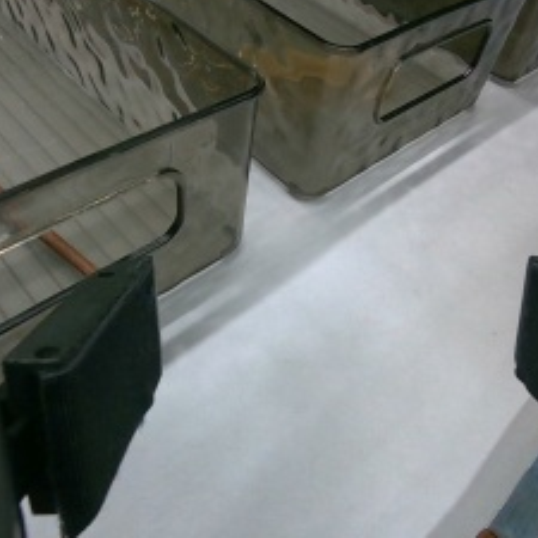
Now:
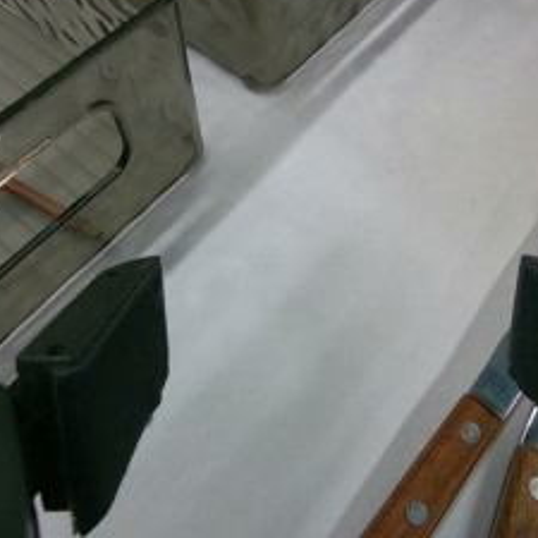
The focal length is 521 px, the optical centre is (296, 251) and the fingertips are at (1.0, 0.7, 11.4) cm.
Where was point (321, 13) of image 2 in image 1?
[369, 141]
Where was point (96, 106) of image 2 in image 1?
[163, 174]
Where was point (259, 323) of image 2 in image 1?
[268, 417]
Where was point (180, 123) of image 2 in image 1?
[225, 212]
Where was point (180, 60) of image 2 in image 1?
[246, 152]
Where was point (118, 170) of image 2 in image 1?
[165, 240]
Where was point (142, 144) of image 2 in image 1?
[189, 222]
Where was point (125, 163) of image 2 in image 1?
[174, 233]
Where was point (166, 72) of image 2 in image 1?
[225, 162]
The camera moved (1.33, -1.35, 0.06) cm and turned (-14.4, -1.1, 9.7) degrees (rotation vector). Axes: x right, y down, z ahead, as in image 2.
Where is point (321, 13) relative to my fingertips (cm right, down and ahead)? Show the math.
Same point in image 1: (369, 141)
Lens distortion: small
Corrected for the turn = (369, 141) rotated by (14.4, 1.1, -9.7) degrees = (353, -20)
Disparity in y = -20 − 13 = -33 px
Pixels from centre = -20 − 251 = -271 px
Depth = (focal length × move down − pixels from centre × move ahead) / disparity = (521 × (-1.35) − (-271) × 0.06) / (-33) = (-703.35 − (-16.26)) / (-33) = -687.09 / (-33) = 20.8 cm
Right of the camera = (x − centre x) × depth / focal length = (321 − 296) × 20.8 / 521 = 1.0 cm
Down from the camera = (y − centre y) × depth / focal length = (13 − 251) × 20.8 / 521 = -9.5 cm
Offset = (right, down, depth) − fingertips = (1.0, -9.5, 20.8) − (1.0, 0.7, 11.4) = (0.0, -10.2, 9.4) cm
Would the fingertips close on that exact spot? no
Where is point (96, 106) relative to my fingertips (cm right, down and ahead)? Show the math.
Same point in image 1: (163, 174)
Lens distortion: small
Corrected for the turn = (163, 174) rotated by (14.4, 1.1, -9.7) degrees = (142, 58)
Disparity in y = 58 − 106 = -48 px
Pixels from centre = 58 − 251 = -193 px
Depth = (focal length × move down − pixels from centre × move ahead) / disparity = (521 × (-1.35) − (-193) × 0.06) / (-48) = (-703.35 − (-11.58)) / (-48) = -691.77 / (-48) = 14.4 cm
Right of the camera = (x − centre x) × depth / focal length = (96 − 296) × 14.4 / 521 = -5.5 cm
Down from the camera = (y − centre y) × depth / focal length = (106 − 251) × 14.4 / 521 = -4.0 cm
Offset = (right, down, depth) − fingertips = (-5.5, -4.0, 14.4) − (1.0, 0.7, 11.4) = (-6.5, -4.7, 3.0) cm
Would the fingertips close on that exact spot? no
